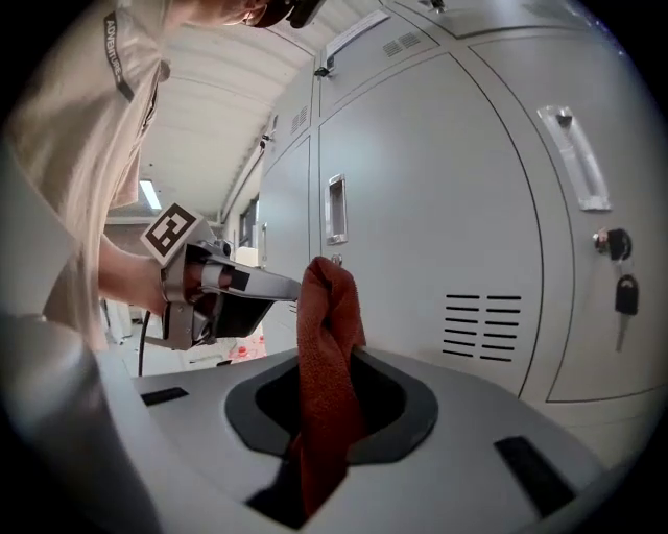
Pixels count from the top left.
### How far from the camera would you say point (365,282) is (mm)? Leave out the unit.
195

### How far from the camera would you say point (316,264) is (mm)? Leave out the unit.
117

### How far from the camera would you say point (219,147) is (mm)? Leave out the unit.
1687

### How far from the camera would you say point (217,164) is (mm)? Leave out the unit.
2017

### How far from the camera would you say point (232,358) is (mm)? Leave out the unit.
1057

### How far from the camera would you say point (401,288) is (mm)? Leave out the unit.
162

